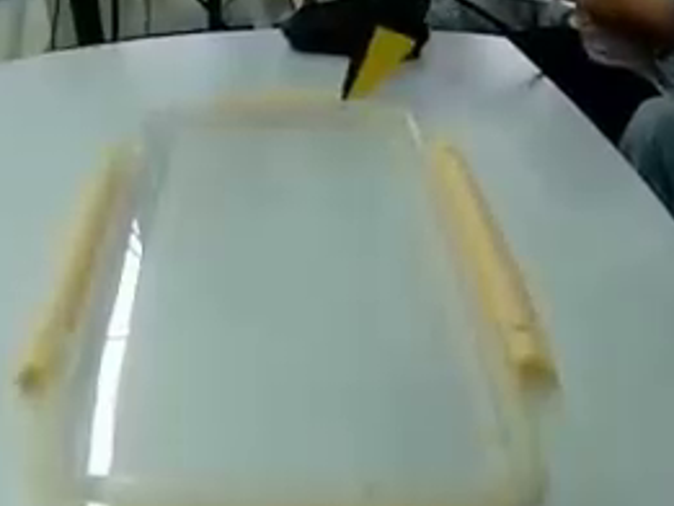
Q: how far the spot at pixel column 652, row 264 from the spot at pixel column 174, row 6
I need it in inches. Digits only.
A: 105.5
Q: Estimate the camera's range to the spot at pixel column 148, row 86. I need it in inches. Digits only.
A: 11.5
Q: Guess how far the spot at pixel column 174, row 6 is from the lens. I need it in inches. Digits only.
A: 94.7
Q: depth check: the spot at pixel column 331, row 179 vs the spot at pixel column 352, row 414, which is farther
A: spot at pixel column 331, row 179
